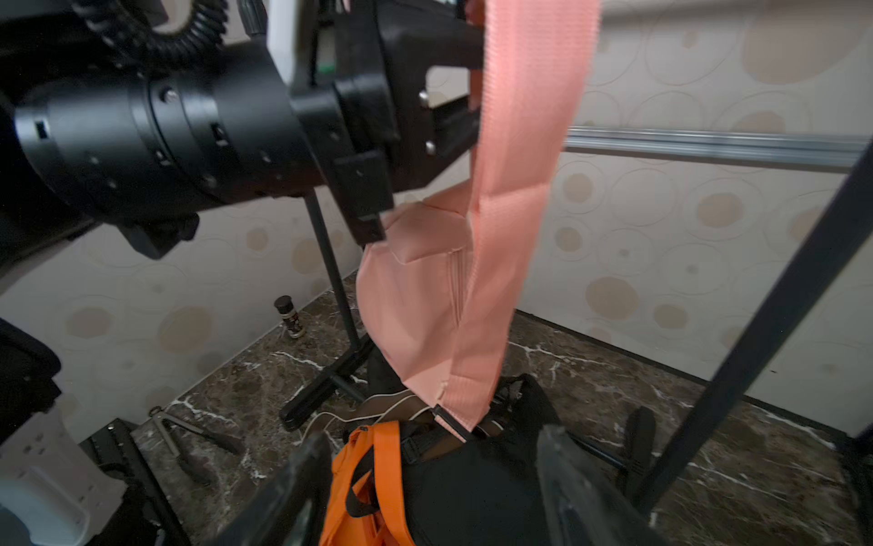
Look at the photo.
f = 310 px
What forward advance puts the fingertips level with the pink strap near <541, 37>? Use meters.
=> 0.056 m forward.
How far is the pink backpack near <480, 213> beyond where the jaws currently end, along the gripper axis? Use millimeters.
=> About 60 mm.
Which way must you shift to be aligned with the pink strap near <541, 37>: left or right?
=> Right for the pink strap near <541, 37>.
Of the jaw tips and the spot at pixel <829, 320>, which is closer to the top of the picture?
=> The spot at pixel <829, 320> is closer to the top edge than the jaw tips.
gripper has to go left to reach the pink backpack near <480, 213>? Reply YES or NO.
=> NO
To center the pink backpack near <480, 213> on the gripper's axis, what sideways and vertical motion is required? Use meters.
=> Move the gripper 0.018 m right and 0.052 m up.
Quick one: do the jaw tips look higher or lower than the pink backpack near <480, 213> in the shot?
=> In the shot, the jaw tips appear lower than the pink backpack near <480, 213>.
